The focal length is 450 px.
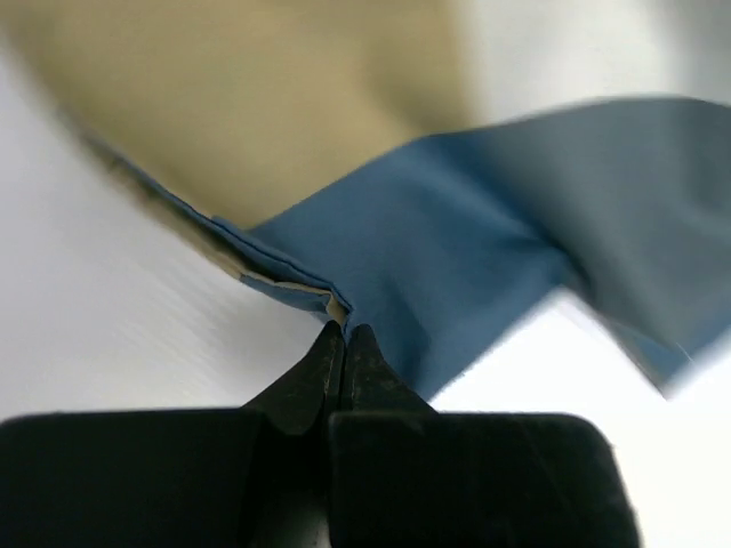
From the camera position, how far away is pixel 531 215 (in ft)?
0.59

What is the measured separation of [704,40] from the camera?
18.2 centimetres

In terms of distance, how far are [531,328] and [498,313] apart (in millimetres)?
19

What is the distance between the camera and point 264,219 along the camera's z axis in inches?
6.73

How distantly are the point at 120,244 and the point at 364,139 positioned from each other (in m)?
0.10

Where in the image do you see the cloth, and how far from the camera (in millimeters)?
(457, 251), 178 millimeters

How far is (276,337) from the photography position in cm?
17.4

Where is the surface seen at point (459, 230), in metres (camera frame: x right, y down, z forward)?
(0.036, -0.020, 0.178)

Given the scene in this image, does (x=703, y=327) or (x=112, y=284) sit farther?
(x=703, y=327)

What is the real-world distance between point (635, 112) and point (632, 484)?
163mm

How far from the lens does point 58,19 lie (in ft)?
0.50

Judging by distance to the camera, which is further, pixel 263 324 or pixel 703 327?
pixel 703 327

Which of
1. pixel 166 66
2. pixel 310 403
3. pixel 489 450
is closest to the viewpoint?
pixel 489 450

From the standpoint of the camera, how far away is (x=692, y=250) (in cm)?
18.5

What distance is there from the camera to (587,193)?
0.18 meters

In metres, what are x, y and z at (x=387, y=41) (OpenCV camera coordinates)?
(0.007, -0.091, 0.169)

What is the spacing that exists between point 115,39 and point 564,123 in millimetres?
170

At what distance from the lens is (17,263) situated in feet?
0.52
